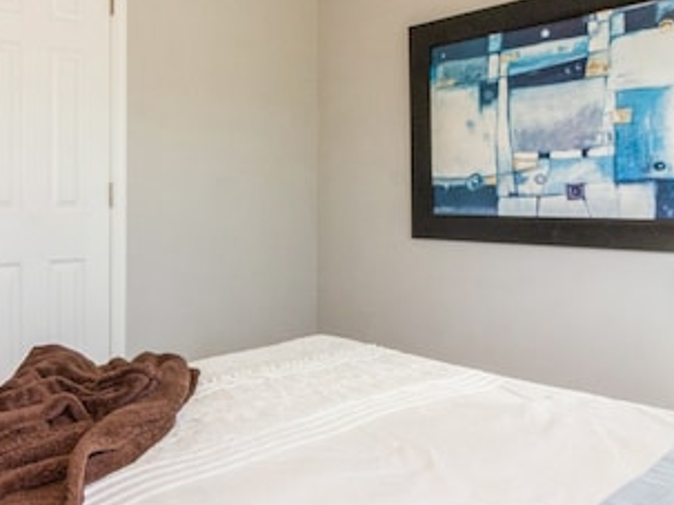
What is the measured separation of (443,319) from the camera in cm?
316

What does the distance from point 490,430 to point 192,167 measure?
1984mm

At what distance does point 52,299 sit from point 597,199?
2.09 meters

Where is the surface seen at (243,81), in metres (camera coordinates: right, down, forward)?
(-0.46, -0.83, 3.25)

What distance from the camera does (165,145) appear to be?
2972 millimetres

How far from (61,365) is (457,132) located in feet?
6.63

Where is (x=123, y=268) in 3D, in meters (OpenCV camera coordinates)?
(-0.91, 0.07, 2.84)

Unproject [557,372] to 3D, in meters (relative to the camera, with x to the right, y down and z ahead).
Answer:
(0.82, 0.45, 2.85)

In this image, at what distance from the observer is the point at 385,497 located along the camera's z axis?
1164 mm

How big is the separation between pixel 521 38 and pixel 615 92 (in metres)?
0.43

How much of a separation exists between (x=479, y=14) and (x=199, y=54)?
3.98 feet

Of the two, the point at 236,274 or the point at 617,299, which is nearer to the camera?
the point at 617,299

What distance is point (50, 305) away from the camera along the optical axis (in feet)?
8.61

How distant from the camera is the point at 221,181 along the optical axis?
3.21m

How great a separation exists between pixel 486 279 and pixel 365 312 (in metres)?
0.67

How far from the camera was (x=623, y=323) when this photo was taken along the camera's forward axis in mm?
2664

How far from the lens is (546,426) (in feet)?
5.14

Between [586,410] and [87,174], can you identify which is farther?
[87,174]

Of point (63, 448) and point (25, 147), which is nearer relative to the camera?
point (63, 448)

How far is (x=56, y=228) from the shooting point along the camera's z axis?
2.62 m

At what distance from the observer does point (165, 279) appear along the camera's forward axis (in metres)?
3.03

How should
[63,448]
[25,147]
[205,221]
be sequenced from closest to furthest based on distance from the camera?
[63,448] < [25,147] < [205,221]

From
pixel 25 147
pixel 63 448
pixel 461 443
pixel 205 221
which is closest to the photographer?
pixel 63 448
